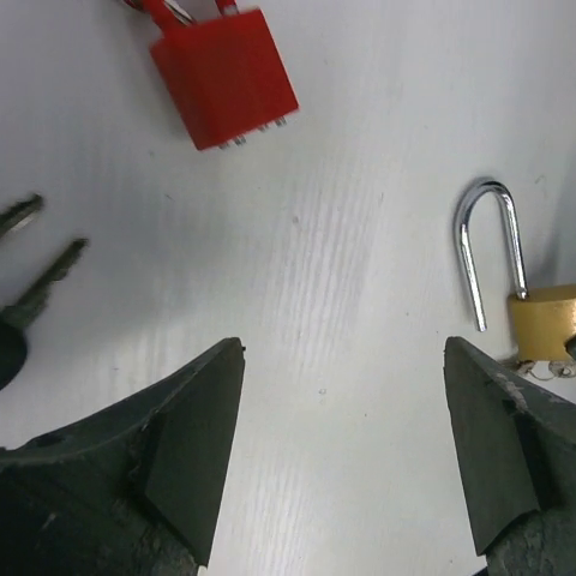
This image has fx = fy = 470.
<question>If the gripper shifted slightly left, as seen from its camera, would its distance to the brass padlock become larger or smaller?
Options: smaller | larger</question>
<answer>larger</answer>
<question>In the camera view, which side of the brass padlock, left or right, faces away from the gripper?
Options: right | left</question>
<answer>right</answer>
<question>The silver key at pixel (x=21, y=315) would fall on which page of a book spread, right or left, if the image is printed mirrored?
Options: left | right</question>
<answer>right</answer>
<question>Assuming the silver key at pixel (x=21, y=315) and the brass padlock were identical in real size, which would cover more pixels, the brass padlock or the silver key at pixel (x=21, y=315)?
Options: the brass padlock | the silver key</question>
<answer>the silver key</answer>
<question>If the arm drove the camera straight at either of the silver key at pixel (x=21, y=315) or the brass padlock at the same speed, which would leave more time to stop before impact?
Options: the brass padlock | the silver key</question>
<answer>the brass padlock</answer>
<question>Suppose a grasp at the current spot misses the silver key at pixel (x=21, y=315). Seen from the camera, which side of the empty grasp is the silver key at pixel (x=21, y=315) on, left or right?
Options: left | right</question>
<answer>left</answer>
